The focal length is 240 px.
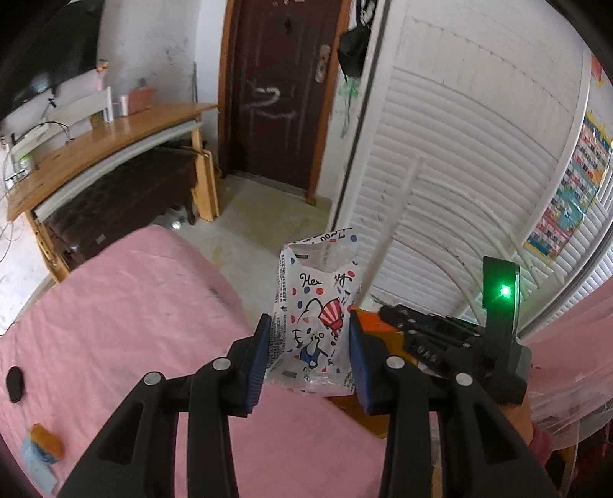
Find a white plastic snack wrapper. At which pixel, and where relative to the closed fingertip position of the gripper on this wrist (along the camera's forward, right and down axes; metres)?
(316,318), offset (-0.015, 0.005, -0.006)

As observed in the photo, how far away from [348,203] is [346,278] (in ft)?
2.749

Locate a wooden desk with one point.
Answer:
[107, 142]

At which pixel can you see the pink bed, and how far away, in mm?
(127,318), 181 mm

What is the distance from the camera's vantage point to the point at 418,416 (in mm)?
50

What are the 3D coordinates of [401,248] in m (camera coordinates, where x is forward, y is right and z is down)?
(0.944, 0.396, -0.052)

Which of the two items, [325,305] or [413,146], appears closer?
[325,305]

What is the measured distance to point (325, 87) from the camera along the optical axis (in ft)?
3.861

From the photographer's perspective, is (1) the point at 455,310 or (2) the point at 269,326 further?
(1) the point at 455,310

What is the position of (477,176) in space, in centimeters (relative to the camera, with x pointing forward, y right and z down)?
(61.4, 58.2, -29.1)

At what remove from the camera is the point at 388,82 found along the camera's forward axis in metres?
0.554

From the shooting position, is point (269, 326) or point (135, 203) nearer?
point (269, 326)

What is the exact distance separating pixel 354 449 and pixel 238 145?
6.586 feet

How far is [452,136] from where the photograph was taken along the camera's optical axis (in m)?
0.577

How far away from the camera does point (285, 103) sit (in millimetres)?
1348

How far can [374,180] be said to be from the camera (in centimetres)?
80.8

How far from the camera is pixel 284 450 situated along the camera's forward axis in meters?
0.135

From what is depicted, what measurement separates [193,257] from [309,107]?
1467mm

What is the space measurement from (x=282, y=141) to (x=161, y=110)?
0.894 metres

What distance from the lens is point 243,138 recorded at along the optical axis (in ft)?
5.408

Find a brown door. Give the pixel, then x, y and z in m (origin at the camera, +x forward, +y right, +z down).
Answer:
(280, 92), at (1.307, -0.192, -1.160)
